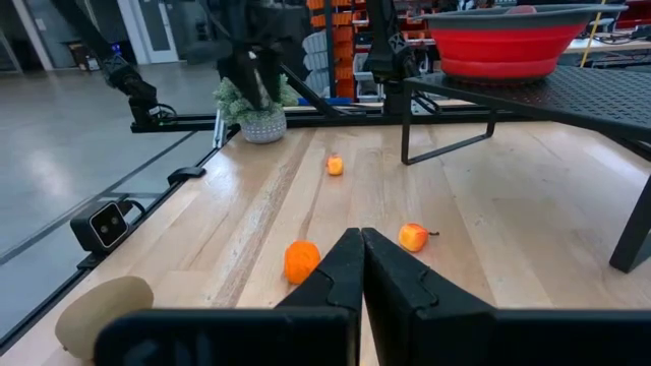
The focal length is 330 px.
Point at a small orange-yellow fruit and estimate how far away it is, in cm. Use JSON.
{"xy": [414, 234], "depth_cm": 34.5}
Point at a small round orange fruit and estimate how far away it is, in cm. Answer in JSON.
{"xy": [301, 254], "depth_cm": 32.0}
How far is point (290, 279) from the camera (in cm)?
32.0
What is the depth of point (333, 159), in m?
0.528
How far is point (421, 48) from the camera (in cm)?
216.6
